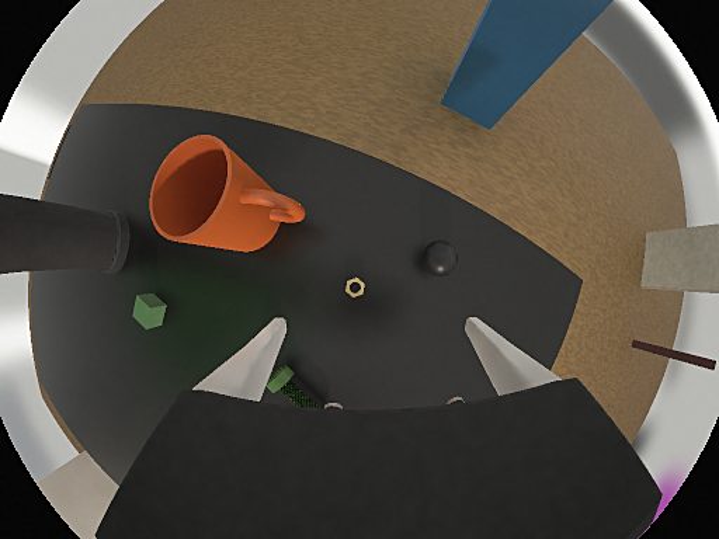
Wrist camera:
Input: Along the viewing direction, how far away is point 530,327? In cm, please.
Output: 22.9cm
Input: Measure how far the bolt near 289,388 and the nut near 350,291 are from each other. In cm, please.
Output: 11.2cm
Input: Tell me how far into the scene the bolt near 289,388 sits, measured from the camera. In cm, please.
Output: 20.8cm
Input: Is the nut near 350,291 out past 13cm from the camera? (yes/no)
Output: Yes
